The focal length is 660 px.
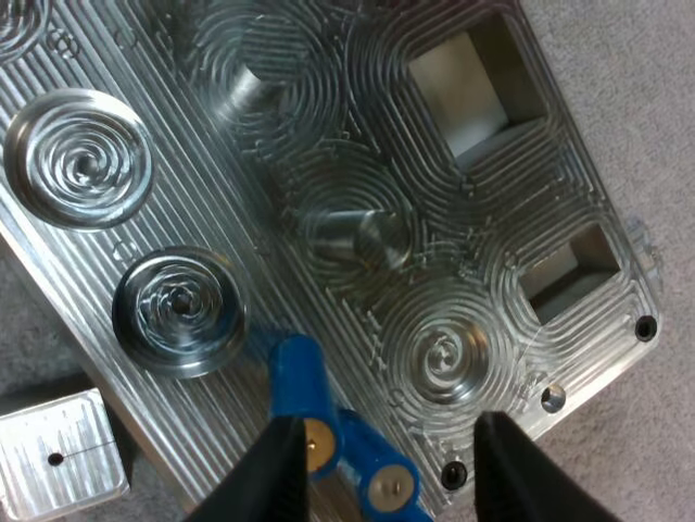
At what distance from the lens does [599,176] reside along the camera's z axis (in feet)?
0.800

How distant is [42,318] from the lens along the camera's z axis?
0.243 metres

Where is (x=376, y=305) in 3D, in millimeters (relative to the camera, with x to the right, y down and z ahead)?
(7, 11, 221)

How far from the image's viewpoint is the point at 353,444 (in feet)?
0.640

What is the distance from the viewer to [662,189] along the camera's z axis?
32.5 centimetres

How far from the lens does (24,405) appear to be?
22.0cm

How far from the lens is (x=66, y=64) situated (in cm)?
18.7

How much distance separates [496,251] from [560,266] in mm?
40

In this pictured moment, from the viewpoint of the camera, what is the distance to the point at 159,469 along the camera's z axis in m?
0.206

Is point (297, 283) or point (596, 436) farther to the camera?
point (596, 436)

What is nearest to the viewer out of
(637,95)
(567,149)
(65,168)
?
(65,168)

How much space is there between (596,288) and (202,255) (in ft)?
0.477

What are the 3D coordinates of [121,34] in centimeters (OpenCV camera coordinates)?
(-6.7, -6.8, 19.1)

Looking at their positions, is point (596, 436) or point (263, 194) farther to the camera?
point (596, 436)

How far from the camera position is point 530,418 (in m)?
0.244

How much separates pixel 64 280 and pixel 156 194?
1.41 inches

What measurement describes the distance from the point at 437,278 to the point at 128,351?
0.335ft

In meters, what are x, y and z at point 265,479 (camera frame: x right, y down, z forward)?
(-0.012, 0.027, 0.088)

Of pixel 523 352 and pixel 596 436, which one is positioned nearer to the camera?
pixel 523 352

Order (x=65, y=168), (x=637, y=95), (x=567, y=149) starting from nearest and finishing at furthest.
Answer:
(x=65, y=168) → (x=567, y=149) → (x=637, y=95)

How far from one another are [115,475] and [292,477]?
0.156 metres

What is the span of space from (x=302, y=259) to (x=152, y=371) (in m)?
0.057

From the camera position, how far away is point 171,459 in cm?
20.5
